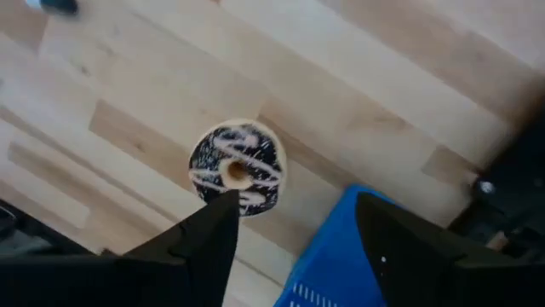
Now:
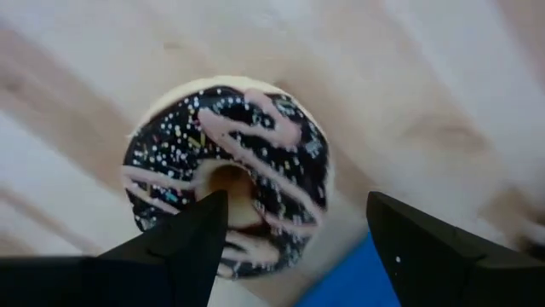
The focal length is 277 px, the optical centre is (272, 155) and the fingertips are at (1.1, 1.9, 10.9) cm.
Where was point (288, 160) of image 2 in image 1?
[256, 151]
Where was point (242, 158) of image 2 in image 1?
[236, 155]
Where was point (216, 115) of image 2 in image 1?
[220, 140]
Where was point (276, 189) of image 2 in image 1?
[254, 166]
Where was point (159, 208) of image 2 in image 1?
[207, 186]
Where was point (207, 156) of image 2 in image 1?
[221, 158]
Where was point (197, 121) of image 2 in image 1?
[213, 144]
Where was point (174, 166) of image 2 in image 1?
[209, 165]
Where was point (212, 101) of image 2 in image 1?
[217, 134]
